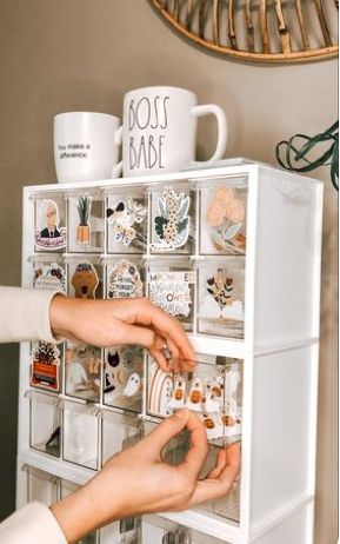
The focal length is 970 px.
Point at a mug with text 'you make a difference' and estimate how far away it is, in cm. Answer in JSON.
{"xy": [85, 146], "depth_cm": 125.4}
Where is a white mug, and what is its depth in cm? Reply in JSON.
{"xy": [164, 131], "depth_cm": 116.6}
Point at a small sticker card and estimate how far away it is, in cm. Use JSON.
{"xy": [221, 300], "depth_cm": 110.1}
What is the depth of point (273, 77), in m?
1.23
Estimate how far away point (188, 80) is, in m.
1.31
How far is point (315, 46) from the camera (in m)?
1.19
